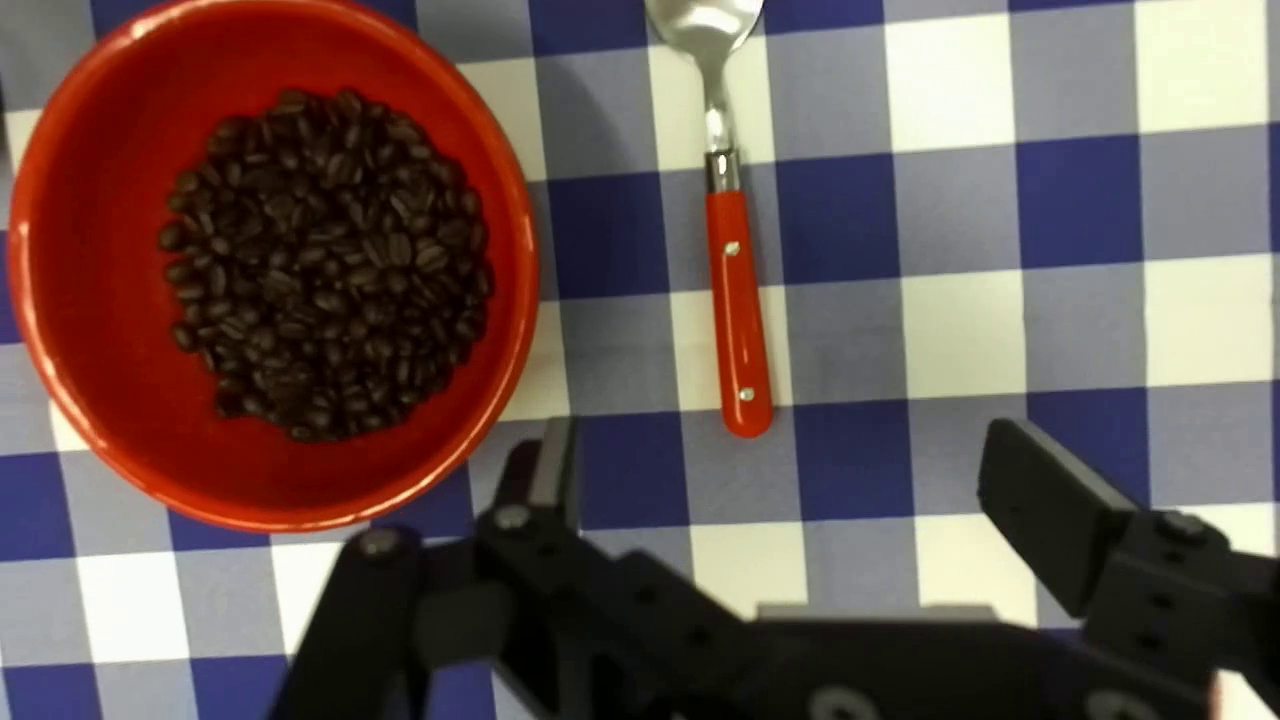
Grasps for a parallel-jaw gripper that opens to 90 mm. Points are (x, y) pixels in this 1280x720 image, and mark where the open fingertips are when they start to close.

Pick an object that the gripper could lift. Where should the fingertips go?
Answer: [[680, 278], [787, 268]]

